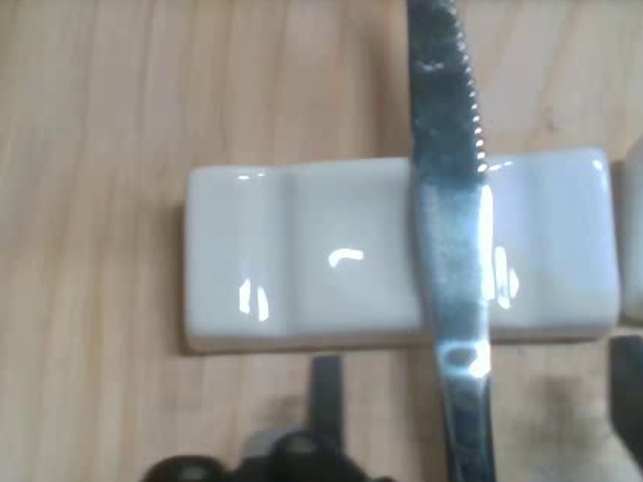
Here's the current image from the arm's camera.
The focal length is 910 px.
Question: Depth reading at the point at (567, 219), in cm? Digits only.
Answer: 21.7

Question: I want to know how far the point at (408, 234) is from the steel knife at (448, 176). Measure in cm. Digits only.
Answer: 1.7

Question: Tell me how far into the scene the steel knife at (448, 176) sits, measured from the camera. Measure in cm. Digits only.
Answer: 21.9

